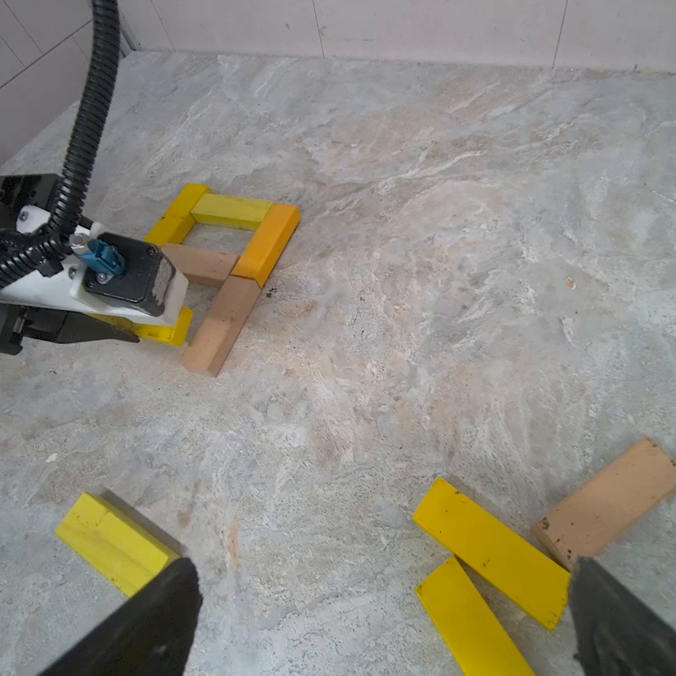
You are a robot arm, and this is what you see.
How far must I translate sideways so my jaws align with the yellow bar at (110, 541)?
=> Just about 7.2 inches to the left.
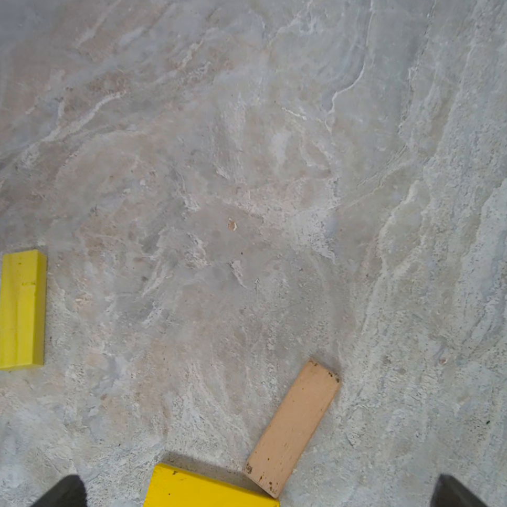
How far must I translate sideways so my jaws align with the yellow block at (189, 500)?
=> Just about 1.8 inches to the left.
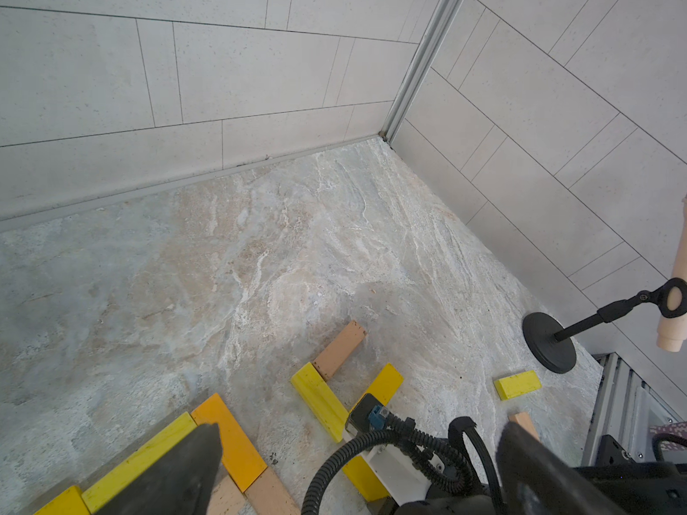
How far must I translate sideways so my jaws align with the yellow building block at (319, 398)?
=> Just about 1.8 inches to the left.
